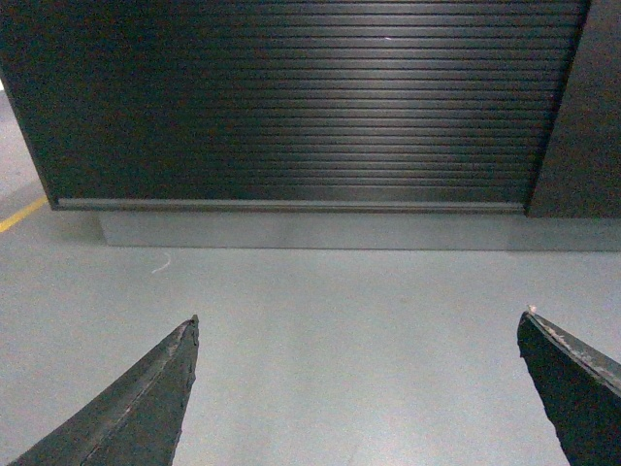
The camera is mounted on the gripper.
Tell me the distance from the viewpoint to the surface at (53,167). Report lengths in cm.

About 111.1 centimeters.

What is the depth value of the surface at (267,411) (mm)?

Approximately 739 millimeters.

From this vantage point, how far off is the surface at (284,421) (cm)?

That's 72.2 centimeters.

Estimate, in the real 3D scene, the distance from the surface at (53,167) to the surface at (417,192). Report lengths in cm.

They're about 103.5 centimeters apart.

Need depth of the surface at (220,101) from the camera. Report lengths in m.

Estimated at 0.979 meters.

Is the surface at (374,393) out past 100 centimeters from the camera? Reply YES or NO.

NO

